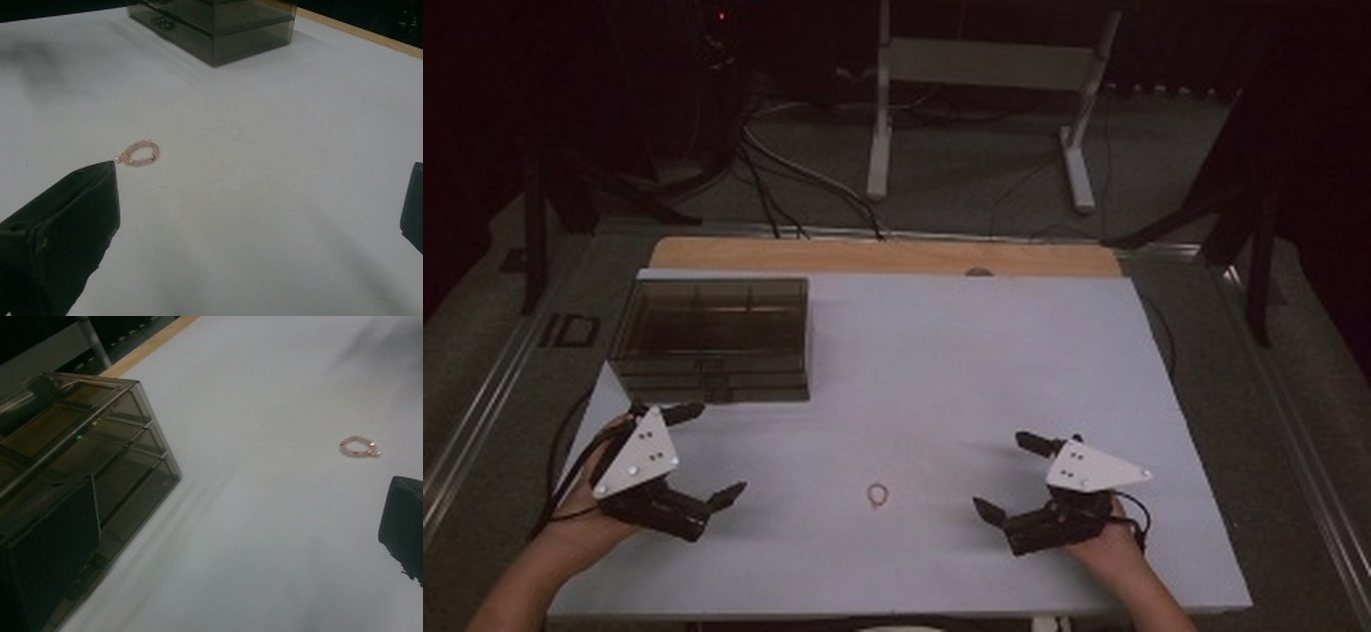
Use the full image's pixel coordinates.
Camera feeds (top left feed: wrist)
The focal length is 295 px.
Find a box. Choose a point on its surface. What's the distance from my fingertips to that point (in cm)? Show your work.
Where the fingertips would meet: at (252, 173), depth ≈ 11.2 cm
Box: at (214, 20), depth ≈ 30.4 cm
Ahead = object depth − fingertip depth = 30.4 − 11.2 = 19.2 cm
Right of the fingertips ≈ -2.5 cm
Down from the fingertips ≈ -14.7 cm
Total distance = √(ahead² + right² + down²) = √(19.2² + (-2.5)² + (-14.7)²) = 24.3 cm
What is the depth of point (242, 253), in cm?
16.7
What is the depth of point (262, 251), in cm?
16.7
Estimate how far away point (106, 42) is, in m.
0.389
